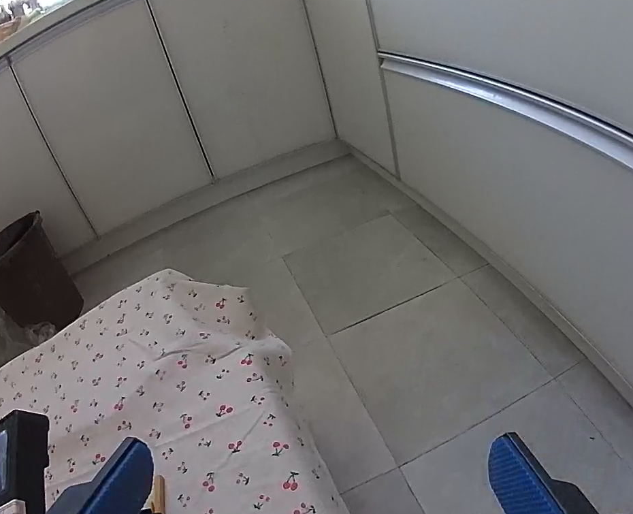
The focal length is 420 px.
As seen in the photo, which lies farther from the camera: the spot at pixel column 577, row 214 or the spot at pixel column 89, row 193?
Out of the spot at pixel column 577, row 214 and the spot at pixel column 89, row 193, the one further from the camera is the spot at pixel column 89, row 193.

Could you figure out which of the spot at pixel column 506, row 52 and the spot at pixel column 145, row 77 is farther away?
From the camera's viewpoint, the farther of the spot at pixel column 506, row 52 and the spot at pixel column 145, row 77 is the spot at pixel column 145, row 77.

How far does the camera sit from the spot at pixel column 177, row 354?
The spot at pixel column 177, row 354 has a depth from the camera of 44.4 centimeters.

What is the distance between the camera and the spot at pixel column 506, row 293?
From the lens, the spot at pixel column 506, row 293 is about 75.8 centimeters away.

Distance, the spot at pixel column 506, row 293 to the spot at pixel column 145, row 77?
The segment joining the spot at pixel column 506, row 293 and the spot at pixel column 145, row 77 has a length of 102.9 centimeters.

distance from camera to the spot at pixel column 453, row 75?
From the lens, the spot at pixel column 453, row 75 is about 61.8 centimeters away.

